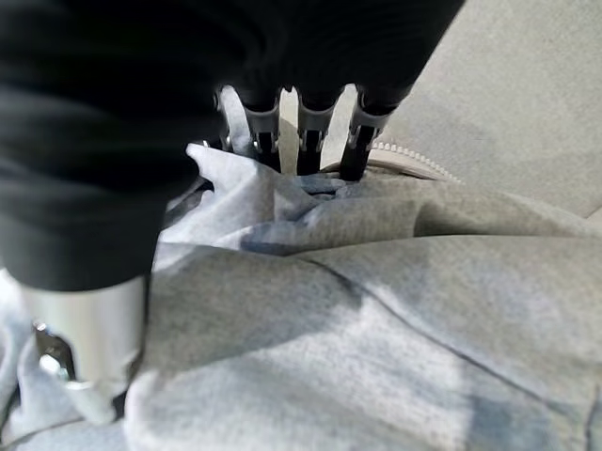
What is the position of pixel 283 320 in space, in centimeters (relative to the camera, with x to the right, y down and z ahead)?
(-0.1, 2.6, 9.5)

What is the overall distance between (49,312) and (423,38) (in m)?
0.098

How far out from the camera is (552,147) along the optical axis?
46.6 cm

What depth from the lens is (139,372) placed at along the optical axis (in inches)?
3.36

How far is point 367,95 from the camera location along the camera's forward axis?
98 mm

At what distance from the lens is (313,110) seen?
115 mm

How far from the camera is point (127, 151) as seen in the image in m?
0.048

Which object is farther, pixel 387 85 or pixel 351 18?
pixel 387 85

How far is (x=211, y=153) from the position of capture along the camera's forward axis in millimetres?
120

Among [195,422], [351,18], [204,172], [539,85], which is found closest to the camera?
[351,18]

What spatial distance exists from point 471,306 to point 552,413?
0.118 feet

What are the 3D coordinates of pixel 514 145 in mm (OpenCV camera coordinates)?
(370, -154, 482)

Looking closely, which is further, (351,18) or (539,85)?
(539,85)

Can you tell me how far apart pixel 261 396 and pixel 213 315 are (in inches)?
1.10

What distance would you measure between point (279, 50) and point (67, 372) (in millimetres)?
89

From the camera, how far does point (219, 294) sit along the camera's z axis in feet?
0.316

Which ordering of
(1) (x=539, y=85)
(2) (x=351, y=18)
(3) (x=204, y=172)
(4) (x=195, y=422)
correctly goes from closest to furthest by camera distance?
(2) (x=351, y=18), (4) (x=195, y=422), (3) (x=204, y=172), (1) (x=539, y=85)

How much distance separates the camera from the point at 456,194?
0.106 meters

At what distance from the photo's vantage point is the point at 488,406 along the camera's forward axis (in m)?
0.085

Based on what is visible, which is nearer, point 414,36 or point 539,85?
point 414,36

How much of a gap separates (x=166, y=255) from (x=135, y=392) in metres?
0.042

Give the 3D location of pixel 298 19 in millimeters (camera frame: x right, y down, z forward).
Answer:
(2, -42, 57)
